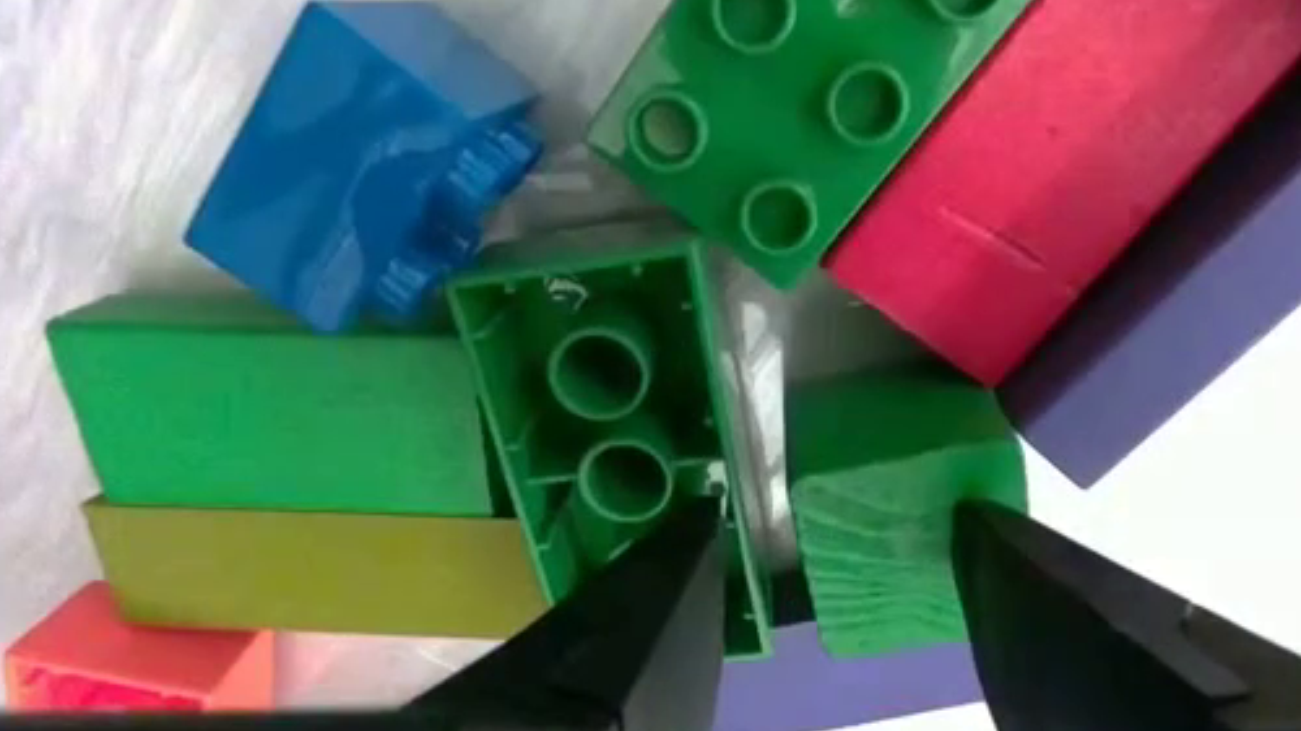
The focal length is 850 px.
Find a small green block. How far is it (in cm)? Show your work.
Position in the image: (891, 521)
Edges: (894, 369), (927, 646)
Apparent span = √((927 − 894)² + (646 − 369)²) = 279 px
Real span ≈ 3.9 cm
Distance from the camera = focal length × real span ÷ apparent span = 850 × 3.9 ÷ 279 = 11.9 cm
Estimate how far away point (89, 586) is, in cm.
14.2
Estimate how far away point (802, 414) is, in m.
0.119
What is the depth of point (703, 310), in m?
0.103
